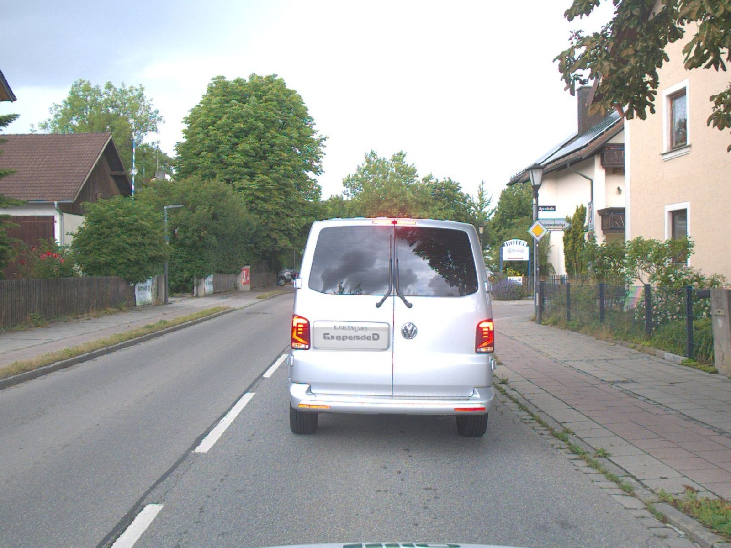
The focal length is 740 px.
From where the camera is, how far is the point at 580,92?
278 inches

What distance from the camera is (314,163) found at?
186ft

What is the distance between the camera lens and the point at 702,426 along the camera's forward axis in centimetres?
703

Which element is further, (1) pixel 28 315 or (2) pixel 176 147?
(2) pixel 176 147

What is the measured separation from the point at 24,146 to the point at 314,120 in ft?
67.1

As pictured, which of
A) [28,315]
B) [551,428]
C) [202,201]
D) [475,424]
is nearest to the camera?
[475,424]

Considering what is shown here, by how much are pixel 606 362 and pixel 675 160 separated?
8624mm

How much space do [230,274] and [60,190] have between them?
10.5m

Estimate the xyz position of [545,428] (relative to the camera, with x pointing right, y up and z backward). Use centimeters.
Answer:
(181, -148, -743)

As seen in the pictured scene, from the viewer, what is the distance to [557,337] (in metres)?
15.7

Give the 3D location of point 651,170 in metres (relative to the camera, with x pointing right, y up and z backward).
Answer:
(7.65, 2.64, -19.74)

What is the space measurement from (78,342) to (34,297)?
3.54m

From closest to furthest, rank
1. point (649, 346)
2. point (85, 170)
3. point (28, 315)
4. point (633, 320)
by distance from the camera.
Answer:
point (649, 346) → point (633, 320) → point (28, 315) → point (85, 170)

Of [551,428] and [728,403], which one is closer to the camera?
[551,428]

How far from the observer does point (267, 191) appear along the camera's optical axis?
160 ft

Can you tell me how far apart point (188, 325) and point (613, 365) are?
12.0m

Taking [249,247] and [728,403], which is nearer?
[728,403]

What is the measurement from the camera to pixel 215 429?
23.2 ft

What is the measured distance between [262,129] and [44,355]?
1546 inches

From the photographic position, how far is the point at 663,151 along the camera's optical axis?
19062 mm

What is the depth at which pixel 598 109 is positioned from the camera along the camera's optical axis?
6.51 m

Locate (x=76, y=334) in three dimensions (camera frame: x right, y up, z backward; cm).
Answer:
(-634, -127, -1616)

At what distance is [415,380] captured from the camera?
6151 mm
